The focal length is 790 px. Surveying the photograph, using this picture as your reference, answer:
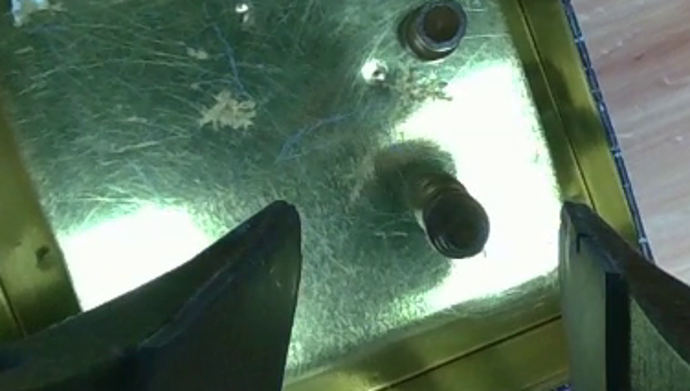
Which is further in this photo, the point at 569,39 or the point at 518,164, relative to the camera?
the point at 518,164

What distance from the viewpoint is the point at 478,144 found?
23.6 cm

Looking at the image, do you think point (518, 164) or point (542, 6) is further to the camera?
point (518, 164)

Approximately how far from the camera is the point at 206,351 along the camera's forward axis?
0.097m

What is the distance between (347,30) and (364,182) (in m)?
0.045

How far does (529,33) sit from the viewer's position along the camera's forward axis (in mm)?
230

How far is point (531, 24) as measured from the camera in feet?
0.738

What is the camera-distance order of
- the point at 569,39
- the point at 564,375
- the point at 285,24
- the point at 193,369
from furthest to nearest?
the point at 285,24 > the point at 564,375 > the point at 569,39 > the point at 193,369

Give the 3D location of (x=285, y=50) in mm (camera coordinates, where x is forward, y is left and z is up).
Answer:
(234, 17, 43)

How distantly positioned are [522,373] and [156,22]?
14.5cm

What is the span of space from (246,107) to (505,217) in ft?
0.276

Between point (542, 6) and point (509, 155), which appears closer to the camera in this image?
point (542, 6)

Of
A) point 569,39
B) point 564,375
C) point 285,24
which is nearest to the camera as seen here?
point 569,39

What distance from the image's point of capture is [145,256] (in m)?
0.242

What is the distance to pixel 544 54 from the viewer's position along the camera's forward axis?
22.5cm

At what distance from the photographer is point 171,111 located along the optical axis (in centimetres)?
23.6

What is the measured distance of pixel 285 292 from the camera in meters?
0.138

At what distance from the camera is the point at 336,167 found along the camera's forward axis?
238mm

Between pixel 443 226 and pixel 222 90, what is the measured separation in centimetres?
8.4

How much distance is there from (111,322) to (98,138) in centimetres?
15.3

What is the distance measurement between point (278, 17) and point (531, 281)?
0.110m

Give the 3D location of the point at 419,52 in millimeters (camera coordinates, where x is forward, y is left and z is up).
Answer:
(229, -22, 42)

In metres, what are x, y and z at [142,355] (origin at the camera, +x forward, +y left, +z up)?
(0.084, 0.020, -0.016)
